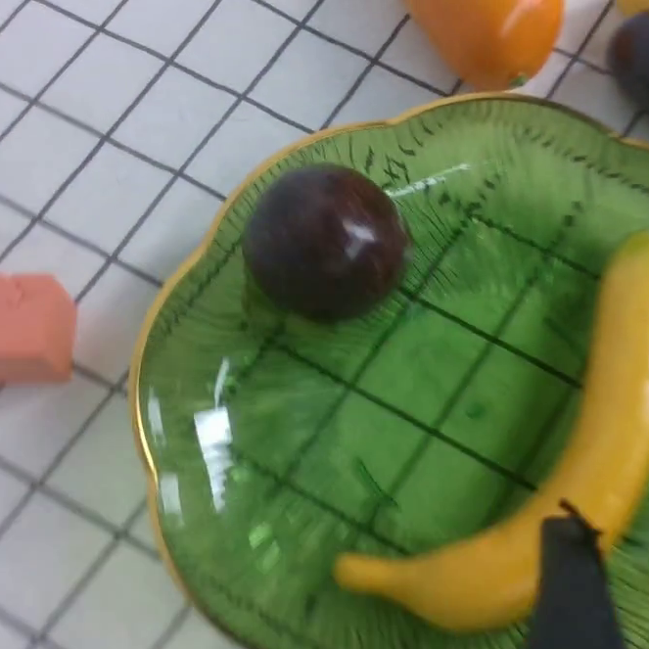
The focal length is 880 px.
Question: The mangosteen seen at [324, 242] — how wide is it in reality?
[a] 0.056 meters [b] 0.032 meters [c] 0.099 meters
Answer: a

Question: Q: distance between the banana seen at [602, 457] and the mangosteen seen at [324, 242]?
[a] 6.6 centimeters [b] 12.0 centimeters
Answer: b

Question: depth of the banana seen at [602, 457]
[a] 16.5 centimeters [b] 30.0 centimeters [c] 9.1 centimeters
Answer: b

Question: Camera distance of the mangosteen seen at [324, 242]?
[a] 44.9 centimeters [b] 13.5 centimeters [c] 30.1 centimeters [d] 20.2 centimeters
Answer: c

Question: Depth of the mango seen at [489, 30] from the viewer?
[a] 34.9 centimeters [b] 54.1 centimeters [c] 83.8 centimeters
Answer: a

